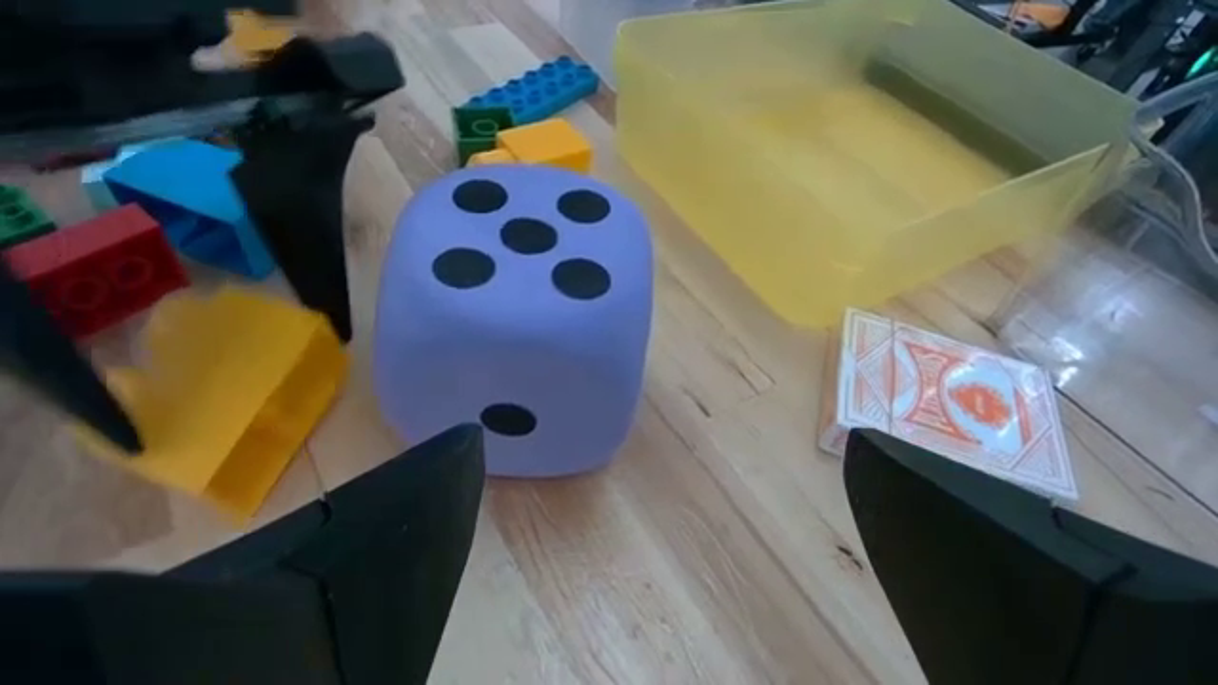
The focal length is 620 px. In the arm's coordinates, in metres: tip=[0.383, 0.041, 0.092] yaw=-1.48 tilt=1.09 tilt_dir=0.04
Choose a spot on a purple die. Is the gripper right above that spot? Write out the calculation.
Purple die: at (514, 305)
Going straight down, the gripper lands at: (607, 636)
Gap right in the image ≈ -0.034 m
Gap up in the image ≈ 0.058 m
Image right, in the arm's axes = (cos(yaw), sin(yaw)) = (cos(-1.48), sin(-1.48)) = (0.091, -0.996)
Image up, in the arm's axes = (-sin(yaw), cos(yaw)) = (0.996, 0.091)
Move = gap right × image right + gap up × image up = -0.034 × (0.091, -0.996) + 0.058 × (0.996, 0.091) = (0.055, 0.039) m
Target = tip + move = (0.383, 0.041) + (0.055, 0.039) = (0.438, 0.080) m
Length of the move = √(0.055² + 0.039²) = 0.067 m
Lined up (within 0.02 m)? 0.067 ≥ 0.02, so no
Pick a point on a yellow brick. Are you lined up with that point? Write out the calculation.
Yellow brick: at (547, 141)
Going straight down, the gripper lands at: (607, 636)
Gap right in the image ≈ -0.035 m
Gap up in the image ≈ 0.215 m
Image right, in the arm's axes = (cos(yaw), sin(yaw)) = (cos(-1.48), sin(-1.48)) = (0.091, -0.996)
Image up, in the arm's axes = (-sin(yaw), cos(yaw)) = (0.996, 0.091)
Move = gap right × image right + gap up × image up = -0.035 × (0.091, -0.996) + 0.215 × (0.996, 0.091) = (0.211, 0.054) m
Target = tip + move = (0.383, 0.041) + (0.211, 0.054) = (0.594, 0.095) m
Length of the move = √(0.211² + 0.054²) = 0.218 m
Lined up (within 0.02 m)? 0.218 ≥ 0.02, so no
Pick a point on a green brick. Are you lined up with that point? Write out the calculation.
Green brick: at (31, 215)
Going straight down, the gripper lands at: (607, 636)
Gap right in the image ≈ -0.230 m
Gap up in the image ≈ 0.136 m
Image right, in the arm's axes = (cos(yaw), sin(yaw)) = (cos(-1.48), sin(-1.48)) = (0.091, -0.996)
Image up, in the arm's axes = (-sin(yaw), cos(yaw)) = (0.996, 0.091)
Move = gap right × image right + gap up × image up = -0.230 × (0.091, -0.996) + 0.136 × (0.996, 0.091) = (0.115, 0.241) m
Target = tip + move = (0.383, 0.041) + (0.115, 0.241) = (0.498, 0.282) m
Length of the move = √(0.115² + 0.241²) = 0.267 m
Lined up (within 0.02 m)? 0.267 ≥ 0.02, so no
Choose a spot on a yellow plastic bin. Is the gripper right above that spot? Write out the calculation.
Yellow plastic bin: at (864, 141)
Going straight down, the gripper lands at: (607, 636)
Gap right in the image ≈ 0.168 m
Gap up in the image ≈ 0.313 m
Image right, in the arm's axes = (cos(yaw), sin(yaw)) = (cos(-1.48), sin(-1.48)) = (0.091, -0.996)
Image up, in the arm's axes = (-sin(yaw), cos(yaw)) = (0.996, 0.091)
Move = gap right × image right + gap up × image up = 0.168 × (0.091, -0.996) + 0.313 × (0.996, 0.091) = (0.327, -0.139) m
Target = tip + move = (0.383, 0.041) + (0.327, -0.139) = (0.710, -0.098) m
Length of the move = √(0.327² + (-0.139)²) = 0.355 m
Lined up (within 0.02 m)? 0.355 ≥ 0.02, so no
